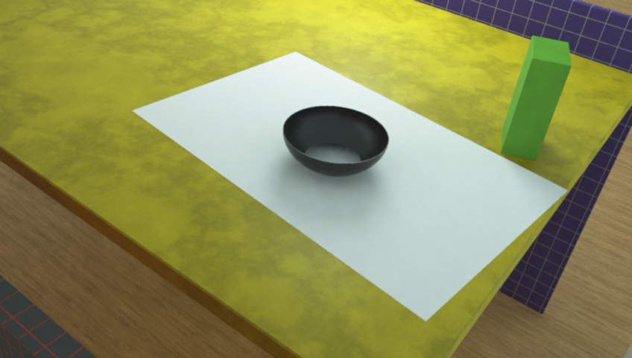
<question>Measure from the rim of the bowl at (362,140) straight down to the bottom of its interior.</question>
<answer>Roughly 45 mm</answer>
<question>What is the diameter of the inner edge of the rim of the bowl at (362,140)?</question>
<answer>Roughly 147 mm</answer>
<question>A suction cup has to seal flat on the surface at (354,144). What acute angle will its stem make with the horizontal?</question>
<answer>Roughly 53 degrees</answer>
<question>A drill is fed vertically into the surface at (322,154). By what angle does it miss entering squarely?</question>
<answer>Roughly 0 degrees</answer>
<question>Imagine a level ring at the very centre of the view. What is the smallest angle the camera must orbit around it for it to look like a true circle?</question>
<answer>Roughly 54 degrees</answer>
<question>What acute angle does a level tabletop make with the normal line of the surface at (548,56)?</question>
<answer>Roughly 90 degrees</answer>
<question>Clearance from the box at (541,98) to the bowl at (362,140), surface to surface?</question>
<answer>Roughly 193 mm</answer>
